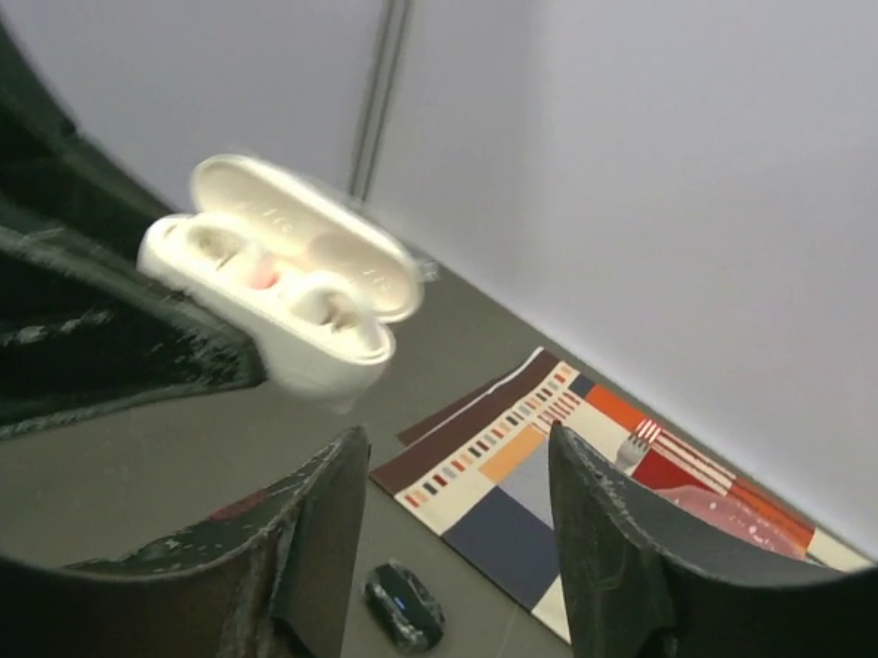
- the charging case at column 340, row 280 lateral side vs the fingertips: Left
